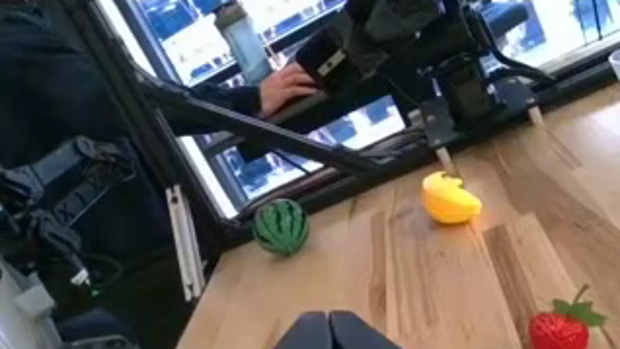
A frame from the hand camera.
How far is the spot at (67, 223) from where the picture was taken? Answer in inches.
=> Depth: 34.2 inches.
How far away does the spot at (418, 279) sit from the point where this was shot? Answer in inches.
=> Close to 20.4 inches.
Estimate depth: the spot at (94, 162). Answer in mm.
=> Approximately 893 millimetres.
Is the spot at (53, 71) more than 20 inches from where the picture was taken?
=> yes
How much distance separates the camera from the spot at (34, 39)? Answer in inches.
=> Looks like 37.7 inches.
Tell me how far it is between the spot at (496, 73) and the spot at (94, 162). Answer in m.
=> About 0.546 metres apart.
